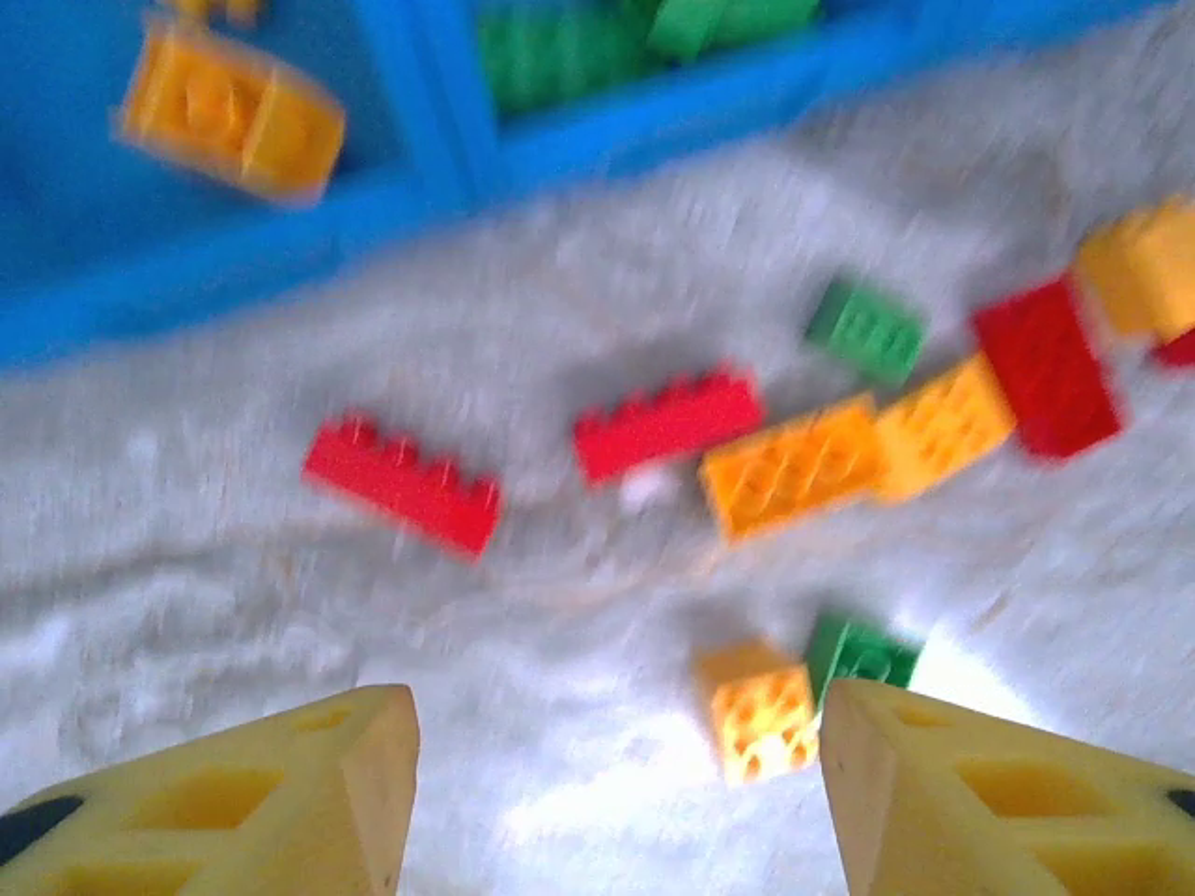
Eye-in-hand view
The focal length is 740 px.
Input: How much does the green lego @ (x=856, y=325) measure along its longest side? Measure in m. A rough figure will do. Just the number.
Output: 0.04
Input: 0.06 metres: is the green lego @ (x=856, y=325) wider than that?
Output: Nope.
